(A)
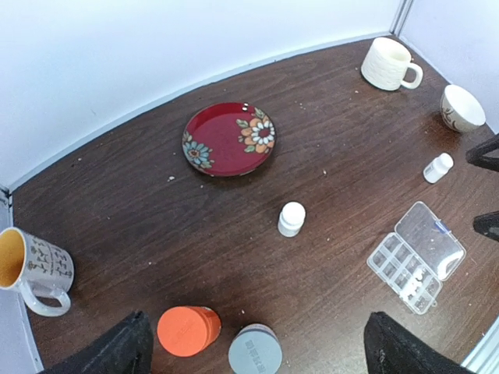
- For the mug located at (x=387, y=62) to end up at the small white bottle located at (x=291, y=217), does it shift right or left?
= left
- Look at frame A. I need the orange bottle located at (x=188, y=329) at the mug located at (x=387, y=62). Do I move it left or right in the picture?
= right
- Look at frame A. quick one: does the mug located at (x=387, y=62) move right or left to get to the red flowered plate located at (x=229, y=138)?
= left
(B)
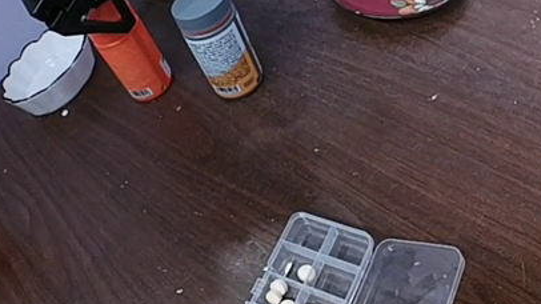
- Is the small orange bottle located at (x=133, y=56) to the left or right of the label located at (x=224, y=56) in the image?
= left
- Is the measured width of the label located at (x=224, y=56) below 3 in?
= Yes
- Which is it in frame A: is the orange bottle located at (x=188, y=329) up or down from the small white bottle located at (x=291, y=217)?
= down
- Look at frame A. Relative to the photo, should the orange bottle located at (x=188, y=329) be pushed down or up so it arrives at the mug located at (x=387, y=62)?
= up
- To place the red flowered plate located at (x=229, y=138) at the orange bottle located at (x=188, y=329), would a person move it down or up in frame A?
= down
